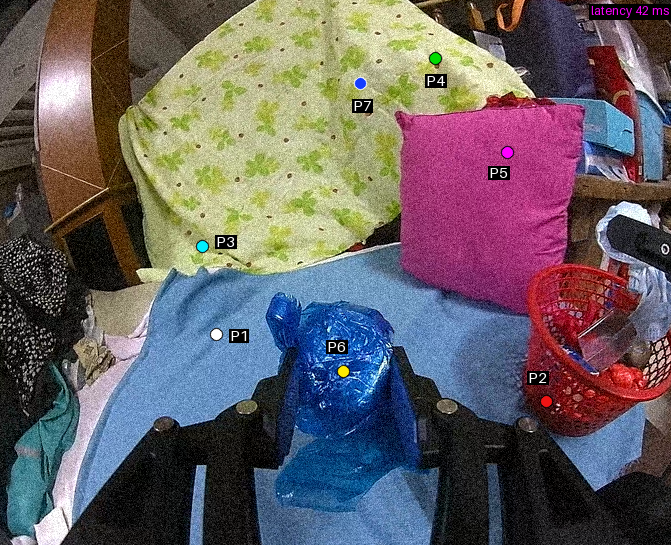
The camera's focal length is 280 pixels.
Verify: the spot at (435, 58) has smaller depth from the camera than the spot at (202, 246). Yep
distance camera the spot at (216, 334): About 22.5 inches
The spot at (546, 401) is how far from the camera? About 9.0 inches
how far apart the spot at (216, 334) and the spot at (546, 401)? About 24.2 inches
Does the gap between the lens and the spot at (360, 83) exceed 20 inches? Yep
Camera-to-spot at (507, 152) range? About 13.5 inches
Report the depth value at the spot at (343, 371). About 4.0 inches
